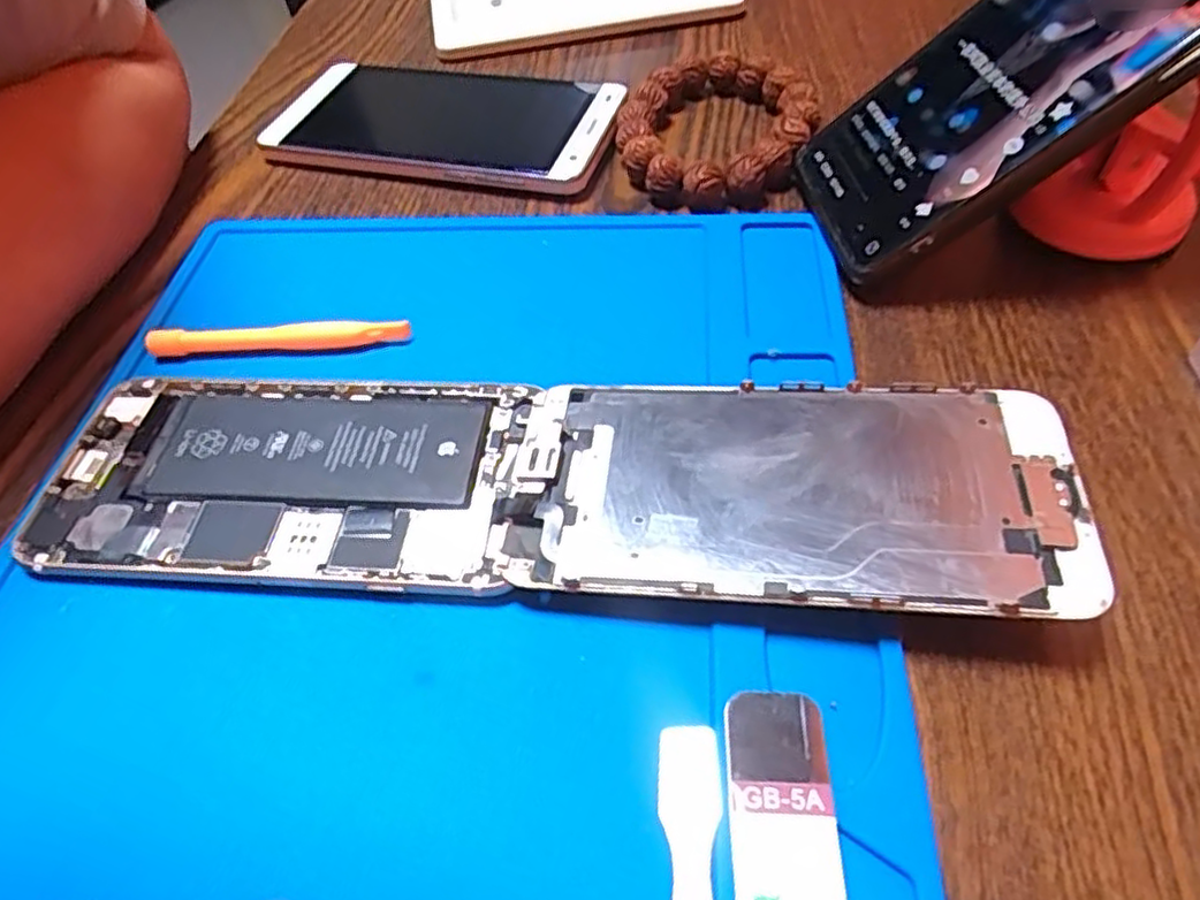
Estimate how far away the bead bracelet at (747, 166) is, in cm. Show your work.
Edges: (617, 124), (819, 124)
Actual span across the view ≈ 7.9 cm
Span in pixels = 819 - 617 = 202 px
Focal length ≈ 770 px
Depth = focal length · actual span / span in pixels = 770 · 7.9 / 202 = 30.1 cm
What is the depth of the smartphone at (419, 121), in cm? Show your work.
Edges: (276, 116), (611, 140)
Actual span across the view ≈ 14.1 cm
Span in pixels = √((611 - 276)² + (140 - 116)²) = 336 px
Depth = focal length · actual span / span in pixels = 770 · 14.1 / 336 = 32.3 cm
